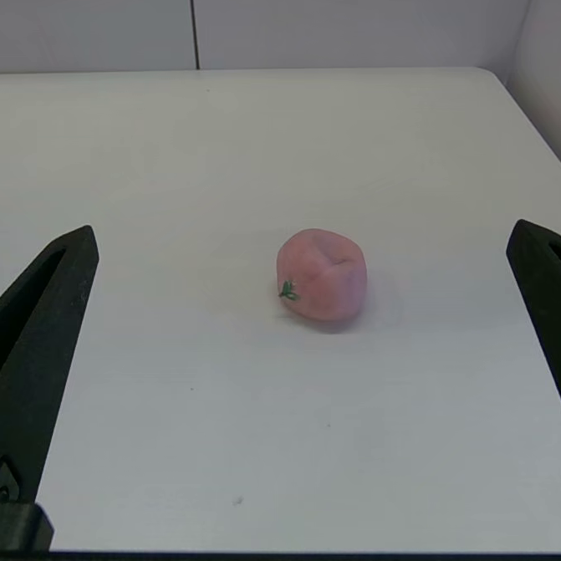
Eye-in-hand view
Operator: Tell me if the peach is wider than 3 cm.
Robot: Yes.
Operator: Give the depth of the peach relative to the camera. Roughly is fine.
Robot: 35 cm.
